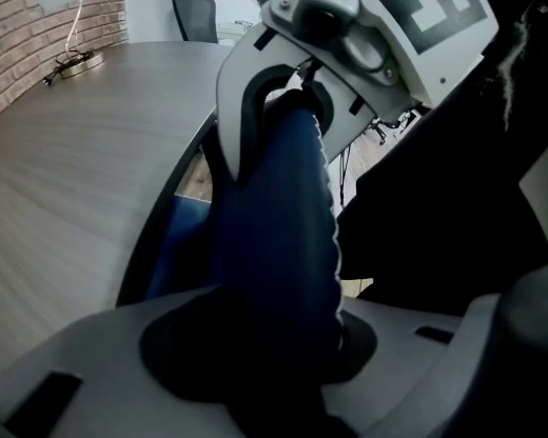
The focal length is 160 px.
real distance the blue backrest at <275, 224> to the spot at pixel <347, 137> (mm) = 78
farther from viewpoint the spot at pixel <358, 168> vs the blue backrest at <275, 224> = spot at pixel <358, 168>
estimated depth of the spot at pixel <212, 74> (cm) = 22.3
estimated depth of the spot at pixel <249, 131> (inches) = 3.8
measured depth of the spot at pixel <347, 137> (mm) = 98
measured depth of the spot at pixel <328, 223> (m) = 0.080
